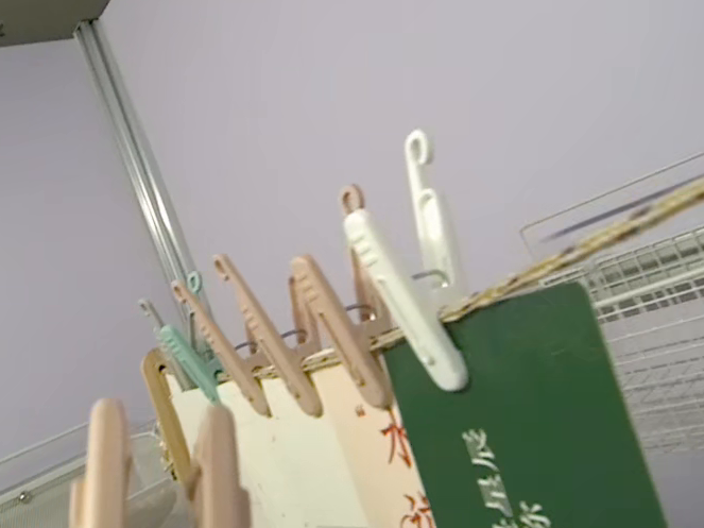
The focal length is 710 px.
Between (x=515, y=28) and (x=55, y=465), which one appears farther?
(x=55, y=465)

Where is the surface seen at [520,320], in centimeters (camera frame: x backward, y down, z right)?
(-20.3, 1.3, 4.0)

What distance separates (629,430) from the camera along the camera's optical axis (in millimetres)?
180

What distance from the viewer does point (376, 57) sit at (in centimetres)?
69.6

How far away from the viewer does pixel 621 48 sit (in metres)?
0.571

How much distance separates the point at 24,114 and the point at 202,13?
0.281 metres

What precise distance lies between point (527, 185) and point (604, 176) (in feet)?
0.191

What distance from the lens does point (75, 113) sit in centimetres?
94.6

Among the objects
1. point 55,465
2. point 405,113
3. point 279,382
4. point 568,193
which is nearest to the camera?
point 279,382

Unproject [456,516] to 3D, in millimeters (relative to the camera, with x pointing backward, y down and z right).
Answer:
(-250, 76, 30)

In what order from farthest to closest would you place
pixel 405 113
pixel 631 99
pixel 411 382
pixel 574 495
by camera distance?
pixel 405 113, pixel 631 99, pixel 411 382, pixel 574 495

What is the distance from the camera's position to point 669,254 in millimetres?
575

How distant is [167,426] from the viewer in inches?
19.72

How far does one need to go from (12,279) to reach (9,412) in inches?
6.06

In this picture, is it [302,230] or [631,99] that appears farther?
[302,230]

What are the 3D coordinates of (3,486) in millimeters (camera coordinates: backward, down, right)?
(-739, 236, -390)

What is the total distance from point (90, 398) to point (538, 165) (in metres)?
0.560

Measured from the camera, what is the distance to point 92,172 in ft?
3.076

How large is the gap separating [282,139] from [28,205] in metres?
0.346

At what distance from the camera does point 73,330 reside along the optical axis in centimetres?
85.2

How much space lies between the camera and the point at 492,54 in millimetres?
629

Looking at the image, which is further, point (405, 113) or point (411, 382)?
point (405, 113)

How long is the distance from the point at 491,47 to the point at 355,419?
0.415 metres
